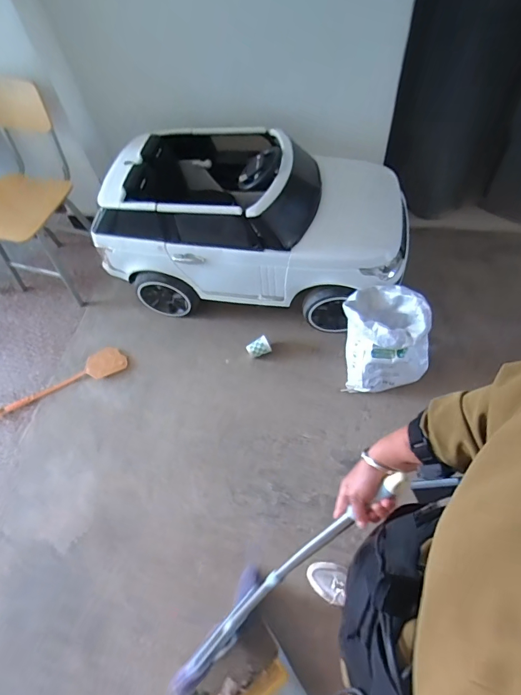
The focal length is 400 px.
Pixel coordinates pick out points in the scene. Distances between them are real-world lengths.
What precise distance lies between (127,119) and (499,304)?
5.490 feet

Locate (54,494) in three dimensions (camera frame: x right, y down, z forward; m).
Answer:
(-0.730, 0.521, 1.409)

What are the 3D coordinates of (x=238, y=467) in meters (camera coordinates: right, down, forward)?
(-0.080, 0.425, 1.410)

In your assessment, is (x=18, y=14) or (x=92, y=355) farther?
(x=92, y=355)

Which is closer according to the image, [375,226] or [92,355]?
[375,226]

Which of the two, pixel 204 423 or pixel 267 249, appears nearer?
pixel 267 249

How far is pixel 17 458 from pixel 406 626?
155.3cm

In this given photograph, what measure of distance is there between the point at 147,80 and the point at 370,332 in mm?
1144

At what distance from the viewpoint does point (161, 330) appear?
66.31 inches

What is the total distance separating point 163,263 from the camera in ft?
4.810

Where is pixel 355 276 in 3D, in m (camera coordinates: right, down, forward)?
(0.329, -0.245, 1.372)

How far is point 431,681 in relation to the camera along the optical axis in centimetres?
25.1

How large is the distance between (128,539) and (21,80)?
5.120 feet

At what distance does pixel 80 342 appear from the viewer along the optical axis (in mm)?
1713

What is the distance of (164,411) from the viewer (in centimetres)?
151.0

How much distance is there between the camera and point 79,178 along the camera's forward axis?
160.7 centimetres

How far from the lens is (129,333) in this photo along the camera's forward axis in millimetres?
1668

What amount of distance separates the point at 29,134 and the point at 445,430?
175.4cm

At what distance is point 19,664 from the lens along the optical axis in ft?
3.797

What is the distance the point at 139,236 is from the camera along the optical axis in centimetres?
140.2

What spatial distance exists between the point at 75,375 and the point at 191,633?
3.359 ft
